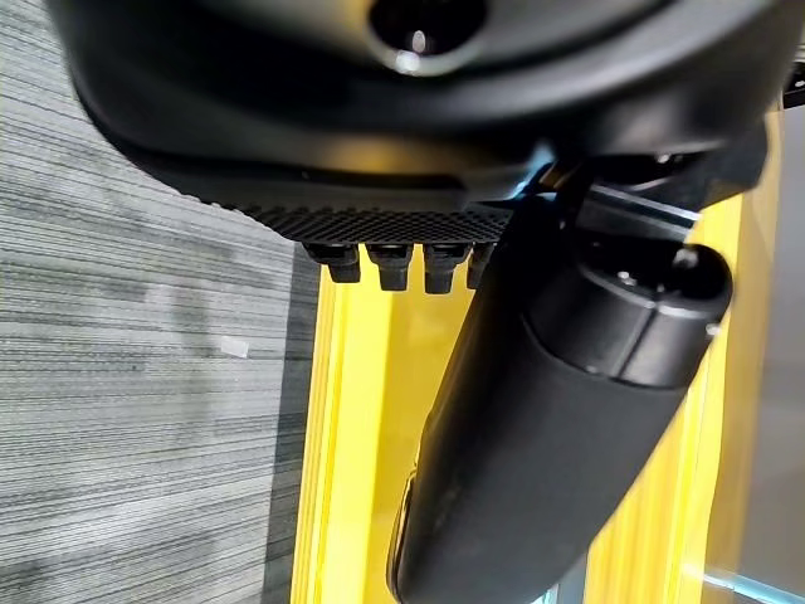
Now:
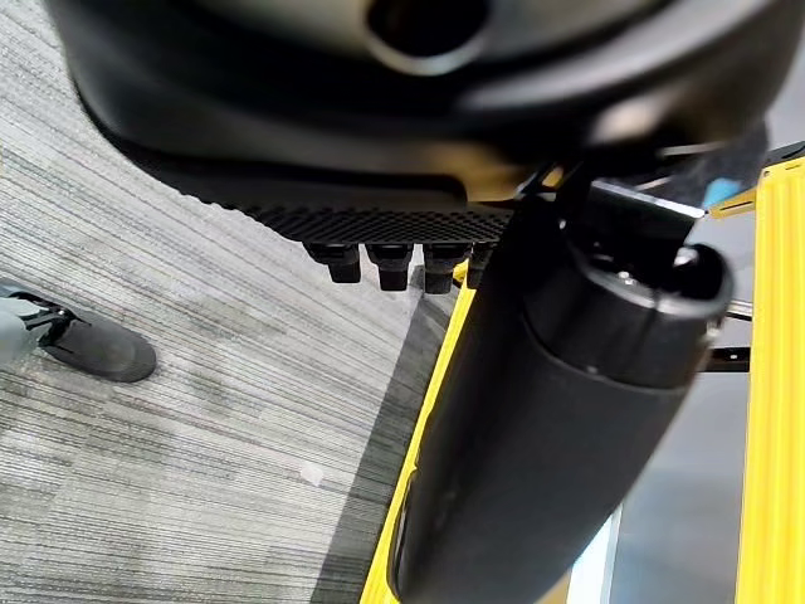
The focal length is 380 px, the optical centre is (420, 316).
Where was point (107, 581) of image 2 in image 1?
[42, 489]
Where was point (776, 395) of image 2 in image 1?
hidden
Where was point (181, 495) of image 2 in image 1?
[87, 396]
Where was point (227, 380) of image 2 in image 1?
[85, 270]
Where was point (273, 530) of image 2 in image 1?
[211, 405]
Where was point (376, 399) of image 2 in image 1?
[288, 260]
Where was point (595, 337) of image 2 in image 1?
on the gripper
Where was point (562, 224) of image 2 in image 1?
on the gripper
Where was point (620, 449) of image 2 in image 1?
on the gripper
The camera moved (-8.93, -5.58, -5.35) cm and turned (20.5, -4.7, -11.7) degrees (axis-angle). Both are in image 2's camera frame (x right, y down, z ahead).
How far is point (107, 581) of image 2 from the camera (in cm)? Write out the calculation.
In image 1: (42, 489)
Lens distortion: small
Corrected for the turn = (42, 489) rotated by (-20.5, 4.7, 11.7) degrees = (-15, 567)
Shift in x = -15 − 107 = -122 px
Pixels from centre = -15 − 420 = -435 px
Depth = (focal length × move right − pixels from centre × move ahead) ÷ shift = (380 × (-8.93) − (-435) × (-5.35)) ÷ (-122) = (-3393.4 − 2327.25) ÷ (-122) = -5720.65 ÷ (-122) = 46.9 cm
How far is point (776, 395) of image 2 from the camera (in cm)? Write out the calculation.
In image 1: hidden, so can't triangulate
Depth by eye ≈ 32.7 cm
